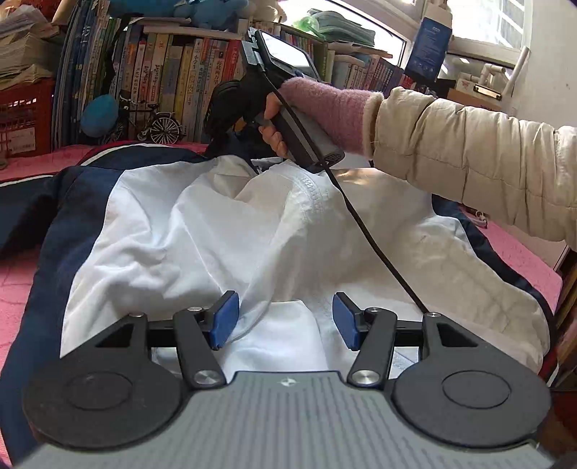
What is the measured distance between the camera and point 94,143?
0.371 meters

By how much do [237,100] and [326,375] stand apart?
0.289 m

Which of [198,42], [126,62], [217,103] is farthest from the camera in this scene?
[198,42]

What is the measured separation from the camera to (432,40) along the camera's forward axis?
562mm

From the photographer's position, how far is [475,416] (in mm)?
38

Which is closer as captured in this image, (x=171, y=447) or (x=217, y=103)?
(x=171, y=447)

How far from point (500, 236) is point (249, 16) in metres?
0.771

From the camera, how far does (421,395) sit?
1.91 inches

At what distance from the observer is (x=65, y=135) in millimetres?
338

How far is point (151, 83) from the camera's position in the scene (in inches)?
16.09

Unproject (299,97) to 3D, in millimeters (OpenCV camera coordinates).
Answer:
(12, -135, 243)

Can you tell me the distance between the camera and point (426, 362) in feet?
0.200

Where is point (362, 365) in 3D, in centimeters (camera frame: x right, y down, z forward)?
(2.0, 3.5, 6.4)

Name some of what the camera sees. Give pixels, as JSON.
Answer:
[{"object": "pink bed cover", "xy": [22, 166]}, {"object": "red crate", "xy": [22, 119]}, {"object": "black cable", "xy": [375, 245]}]

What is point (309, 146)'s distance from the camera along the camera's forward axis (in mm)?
240

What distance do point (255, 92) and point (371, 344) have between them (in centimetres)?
26.7

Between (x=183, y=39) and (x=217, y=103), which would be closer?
(x=217, y=103)

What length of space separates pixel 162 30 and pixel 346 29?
1.521 ft
